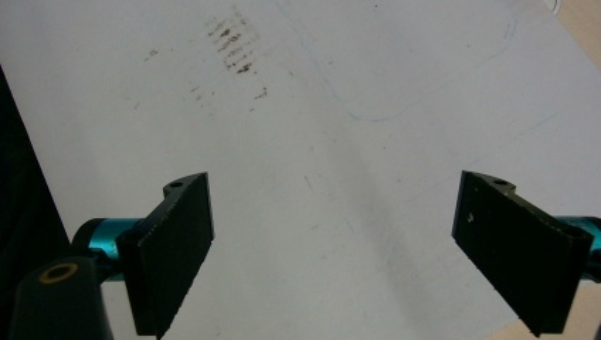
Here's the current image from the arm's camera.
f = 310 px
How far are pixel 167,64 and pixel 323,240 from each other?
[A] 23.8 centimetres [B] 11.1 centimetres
[A] 23.8 centimetres
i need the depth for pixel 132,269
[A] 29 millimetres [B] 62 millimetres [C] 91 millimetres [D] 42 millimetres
[B] 62 millimetres
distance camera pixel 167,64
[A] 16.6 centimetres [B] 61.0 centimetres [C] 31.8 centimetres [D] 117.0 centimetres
[C] 31.8 centimetres
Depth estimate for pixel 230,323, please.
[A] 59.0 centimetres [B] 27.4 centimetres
[B] 27.4 centimetres
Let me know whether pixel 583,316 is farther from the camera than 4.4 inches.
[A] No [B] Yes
[B] Yes
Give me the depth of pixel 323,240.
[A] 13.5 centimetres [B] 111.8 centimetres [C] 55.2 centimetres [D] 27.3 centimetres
[D] 27.3 centimetres
